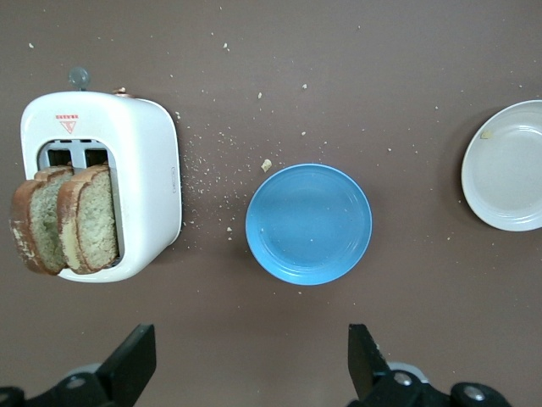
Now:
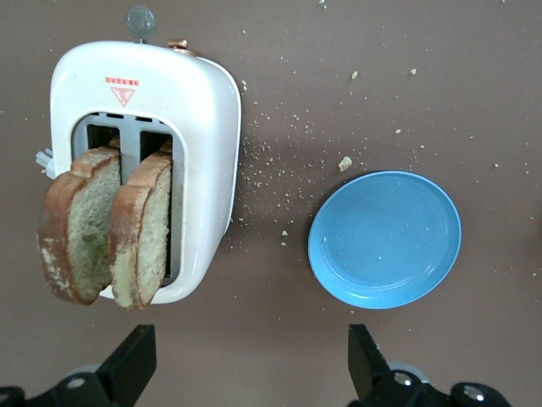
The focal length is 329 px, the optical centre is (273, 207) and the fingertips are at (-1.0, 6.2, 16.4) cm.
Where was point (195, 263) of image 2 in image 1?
[137, 246]
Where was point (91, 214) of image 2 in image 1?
[49, 207]
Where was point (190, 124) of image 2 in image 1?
[116, 139]
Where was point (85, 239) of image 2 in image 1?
[46, 225]
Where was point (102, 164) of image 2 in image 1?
[56, 173]
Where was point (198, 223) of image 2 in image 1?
[134, 213]
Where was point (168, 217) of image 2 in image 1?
[112, 210]
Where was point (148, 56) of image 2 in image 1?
[83, 97]
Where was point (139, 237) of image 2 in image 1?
[77, 213]
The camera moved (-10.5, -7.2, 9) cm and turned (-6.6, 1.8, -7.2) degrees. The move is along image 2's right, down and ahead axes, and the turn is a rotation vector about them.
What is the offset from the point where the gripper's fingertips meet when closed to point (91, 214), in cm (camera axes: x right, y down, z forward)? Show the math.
Same point in image 1: (49, 207)
Lens distortion: small
Without the rotation = (49, 207) rotated by (6.6, -1.8, 7.2) degrees = (35, 139)
Disparity in y = 139 - 214 = -75 px
Pixels from centre = 139 - 207 = -68 px
Depth = (focal length * move down - pixels from centre * move ahead) / disparity = (329 * (-7.2) - (-68) * 9) / (-75) = (-2368.8 - (-612)) / (-75) = -1756.8 / (-75) = 23.4 cm
Right of the camera ~ -13.1 cm
Down from the camera ~ 0.6 cm
Offset = (right, down, depth) - fingertips = (-13.1, 0.6, 23.4) - (-1.0, 6.2, 16.4) = (-12.1, -5.6, 7.0) cm
Between the fingers? no
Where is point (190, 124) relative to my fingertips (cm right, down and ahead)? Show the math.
Same point in image 1: (116, 139)
Lens distortion: small
Without the rotation = (116, 139) rotated by (6.6, -1.8, 7.2) degrees = (110, 76)
Disparity in x = 110 - 190 = -80 px
Pixels from centre = 110 - 273 = -163 px
Depth = (focal length * move right - pixels from centre * move ahead) / disparity = (329 * (-10.5) - (-163) * 9) / (-80) = (-3454.5 - (-1467)) / (-80) = -1987.5 / (-80) = 24.8 cm
Right of the camera = (x - centre x) * depth / focal length = (190 - 273) * 24.8 / 329 = -6.3 cm
Down from the camera = (y - centre y) * depth / focal length = (124 - 207) * 24.8 / 329 = -6.3 cm
Offset = (right, down, depth) - fingertips = (-6.3, -6.3, 24.8) - (-1.0, 6.2, 16.4) = (-5.3, -12.5, 8.4) cm
Between the fingers? no
